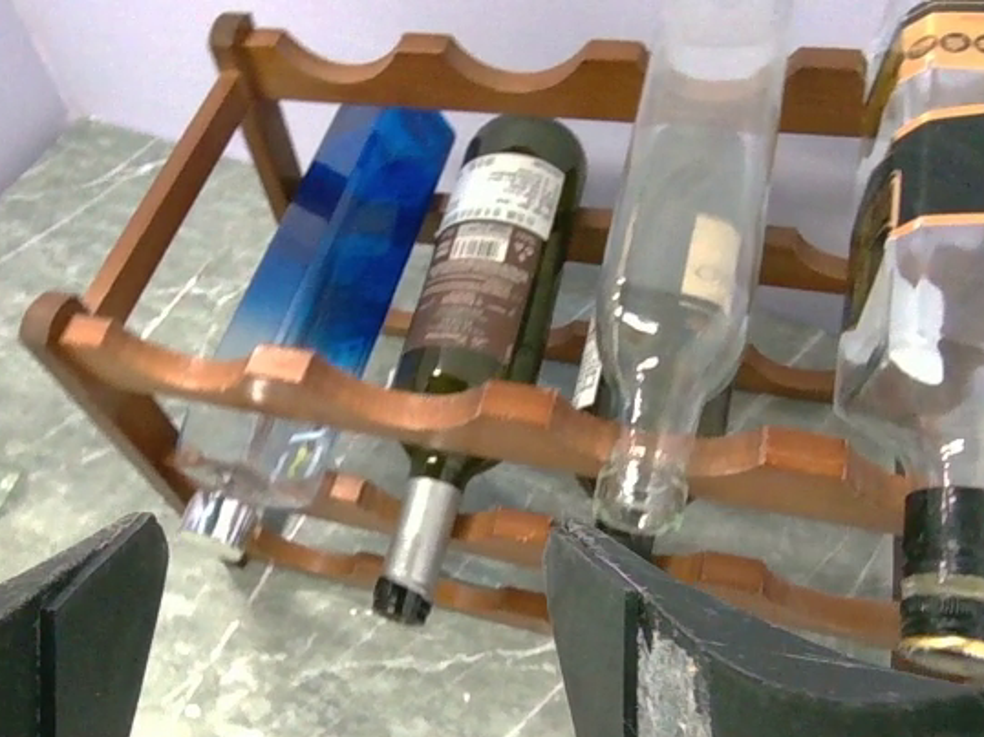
Can you tell me whether the wine bottle @ x=686, y=236 or the blue bottle @ x=330, y=269 is farther from the gripper's fingertips? The blue bottle.
With a forward move of 0.1 metres, do the fingertips end up short of where they'd be level with the wine rack @ x=772, y=467? True or false? False.
In image terms, is the needed movement of the wine rack @ x=772, y=467 to the left or to the right to align it with the gripper? Left.
Which is it in the photo: is the wine bottle @ x=686, y=236 up or down from the wine rack @ x=772, y=467? Up.
